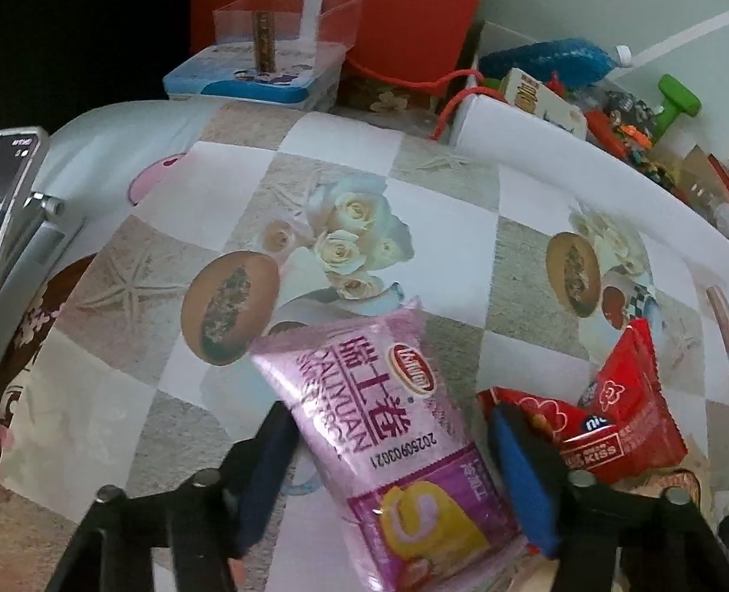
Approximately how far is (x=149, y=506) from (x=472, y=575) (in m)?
0.09

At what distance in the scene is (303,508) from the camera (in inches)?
4.21

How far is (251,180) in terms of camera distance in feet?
0.56

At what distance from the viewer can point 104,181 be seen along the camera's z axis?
0.558 ft

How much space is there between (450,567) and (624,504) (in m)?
0.05

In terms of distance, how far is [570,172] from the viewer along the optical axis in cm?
21.6

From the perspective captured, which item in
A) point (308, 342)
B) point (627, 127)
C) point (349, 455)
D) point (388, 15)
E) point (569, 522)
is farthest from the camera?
point (627, 127)

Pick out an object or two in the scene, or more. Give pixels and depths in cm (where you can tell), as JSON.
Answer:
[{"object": "white foam board", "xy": [594, 173], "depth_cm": 20.9}, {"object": "red snack pack", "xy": [617, 416]}, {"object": "stand", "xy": [32, 245]}, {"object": "pink swiss-roll pack", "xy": [385, 440], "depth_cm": 9.0}]

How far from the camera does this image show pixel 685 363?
15.7 cm

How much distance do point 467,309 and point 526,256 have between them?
0.05 metres

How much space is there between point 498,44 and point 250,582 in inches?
23.07

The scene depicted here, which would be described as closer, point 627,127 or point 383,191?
point 383,191

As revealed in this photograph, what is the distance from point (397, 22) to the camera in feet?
0.84

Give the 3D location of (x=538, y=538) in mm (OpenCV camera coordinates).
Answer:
(40, 57, 62)

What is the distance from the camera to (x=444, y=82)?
0.25m

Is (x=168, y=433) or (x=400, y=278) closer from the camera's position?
(x=168, y=433)

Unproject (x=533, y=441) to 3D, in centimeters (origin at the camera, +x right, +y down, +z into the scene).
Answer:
(4.7, 4.0, 8.6)

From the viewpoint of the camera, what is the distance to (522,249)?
17.0 cm
